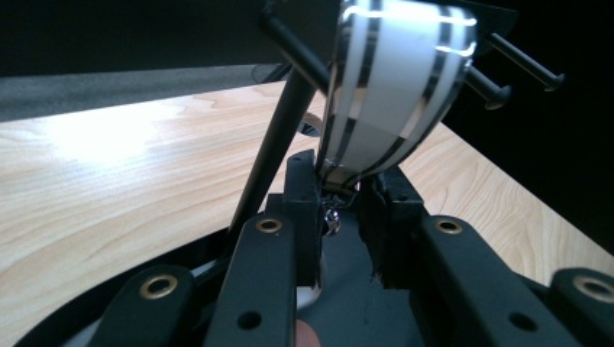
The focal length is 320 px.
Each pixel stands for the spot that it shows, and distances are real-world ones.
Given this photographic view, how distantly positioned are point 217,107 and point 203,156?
3.13 inches

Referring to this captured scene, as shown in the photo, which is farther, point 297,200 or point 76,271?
point 76,271

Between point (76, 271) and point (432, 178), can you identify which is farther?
point (432, 178)

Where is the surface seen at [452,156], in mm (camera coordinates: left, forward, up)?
(-210, 453, 24)

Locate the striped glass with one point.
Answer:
(394, 87)

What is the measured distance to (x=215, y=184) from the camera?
0.878ft

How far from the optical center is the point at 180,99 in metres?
0.327

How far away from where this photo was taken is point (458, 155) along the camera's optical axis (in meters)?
0.461

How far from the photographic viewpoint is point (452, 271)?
0.060 m

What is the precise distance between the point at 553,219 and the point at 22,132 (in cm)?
60.1

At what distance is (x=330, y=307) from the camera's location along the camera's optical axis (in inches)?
8.96

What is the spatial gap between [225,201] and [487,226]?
0.985ft

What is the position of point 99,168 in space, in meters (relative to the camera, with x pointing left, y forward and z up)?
(0.160, 0.240, 0.004)

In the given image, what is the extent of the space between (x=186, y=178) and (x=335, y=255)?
13.9 cm

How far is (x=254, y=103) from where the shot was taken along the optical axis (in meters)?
0.370

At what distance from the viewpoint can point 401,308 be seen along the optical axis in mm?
247

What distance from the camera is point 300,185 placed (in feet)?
0.279

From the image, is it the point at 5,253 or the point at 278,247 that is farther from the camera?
the point at 5,253
